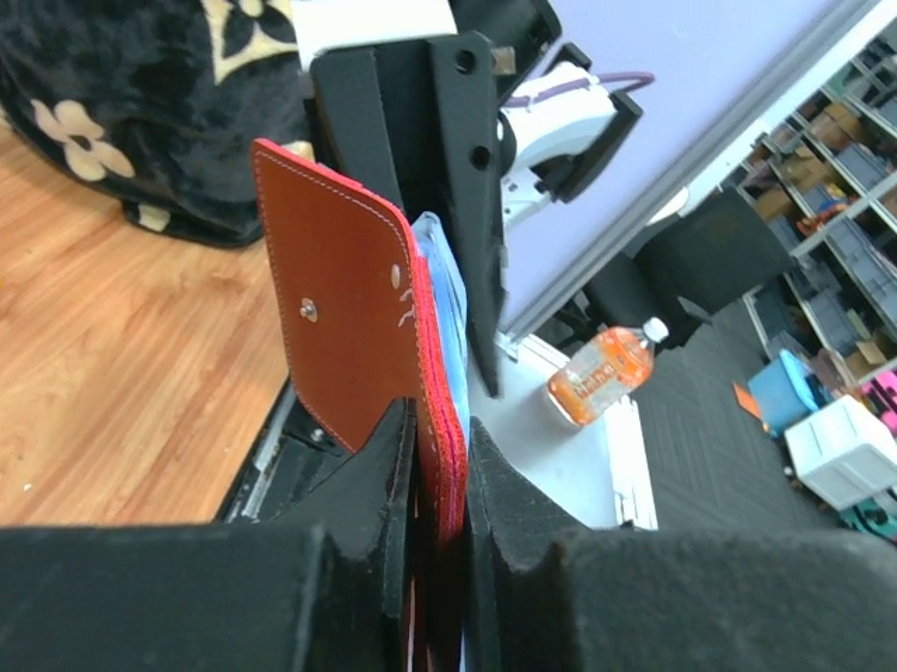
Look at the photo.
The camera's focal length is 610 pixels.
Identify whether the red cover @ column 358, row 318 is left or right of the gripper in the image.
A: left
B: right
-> A
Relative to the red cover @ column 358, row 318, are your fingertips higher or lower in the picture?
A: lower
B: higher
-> A
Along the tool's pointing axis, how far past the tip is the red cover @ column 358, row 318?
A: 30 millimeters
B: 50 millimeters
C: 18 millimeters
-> A
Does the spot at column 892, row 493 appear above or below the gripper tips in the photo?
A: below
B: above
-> A
